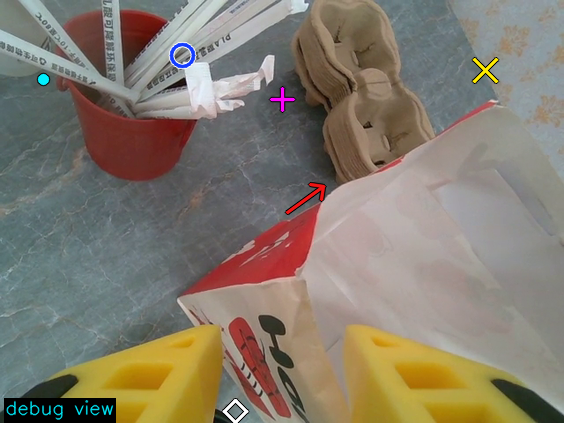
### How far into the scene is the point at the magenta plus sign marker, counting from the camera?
42.6 centimetres

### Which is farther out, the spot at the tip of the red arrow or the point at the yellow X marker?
the point at the yellow X marker

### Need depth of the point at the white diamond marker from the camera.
31.0 centimetres

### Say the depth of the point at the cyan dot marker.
32.8 centimetres

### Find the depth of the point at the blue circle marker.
25.9 centimetres

